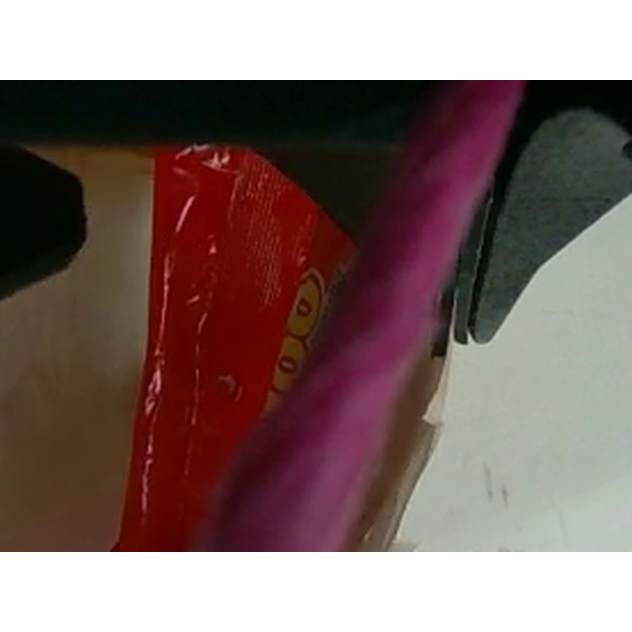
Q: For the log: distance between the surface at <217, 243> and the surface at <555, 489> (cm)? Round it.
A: 27 centimetres.
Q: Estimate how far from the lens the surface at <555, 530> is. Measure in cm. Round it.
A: 44 centimetres.
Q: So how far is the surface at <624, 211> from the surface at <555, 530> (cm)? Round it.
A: 16 centimetres.
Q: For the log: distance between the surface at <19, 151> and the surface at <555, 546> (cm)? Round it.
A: 38 centimetres.
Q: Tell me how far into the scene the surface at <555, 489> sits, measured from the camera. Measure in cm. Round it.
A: 44 centimetres.
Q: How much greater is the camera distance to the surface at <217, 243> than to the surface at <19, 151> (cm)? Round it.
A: 12 centimetres.
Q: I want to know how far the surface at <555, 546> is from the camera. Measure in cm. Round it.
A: 44 centimetres.
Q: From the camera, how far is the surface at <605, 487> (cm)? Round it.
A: 44 centimetres.
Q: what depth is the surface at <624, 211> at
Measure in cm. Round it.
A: 43 centimetres.
